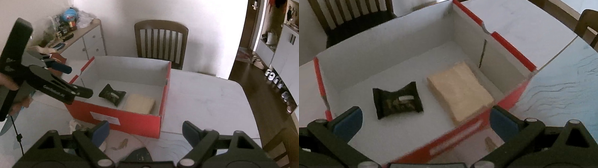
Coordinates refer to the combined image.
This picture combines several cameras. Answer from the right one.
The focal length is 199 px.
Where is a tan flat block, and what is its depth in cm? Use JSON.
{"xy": [461, 89], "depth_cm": 32.8}
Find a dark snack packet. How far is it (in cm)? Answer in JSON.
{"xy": [397, 100], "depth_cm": 32.1}
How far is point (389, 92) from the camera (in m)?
0.334
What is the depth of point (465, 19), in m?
0.356
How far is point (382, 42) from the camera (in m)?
0.349
